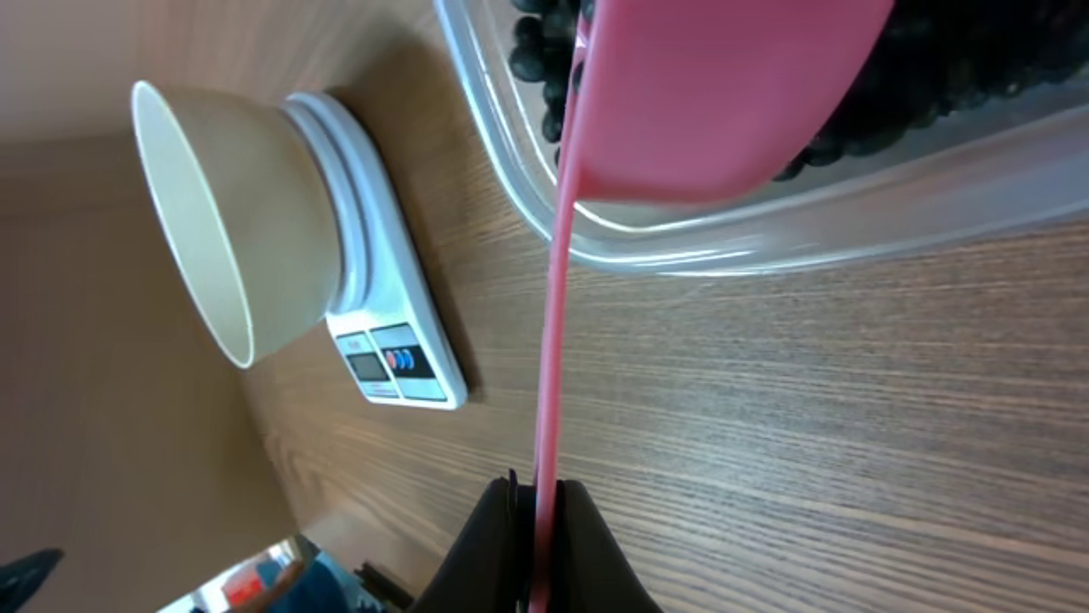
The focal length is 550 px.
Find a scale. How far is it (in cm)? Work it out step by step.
Location: (383, 324)
Endpoints: (298, 94), (416, 406)
Apparent size = √((416 - 298)² + (406 - 94)²) = 334 px
Physical size ≈ 21.2 cm
Depth = focal length · physical size / apparent size = 550 · 21.2 / 334 = 34.9 cm
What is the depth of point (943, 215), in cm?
7.8
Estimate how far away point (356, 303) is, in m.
0.356
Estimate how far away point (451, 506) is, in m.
0.436
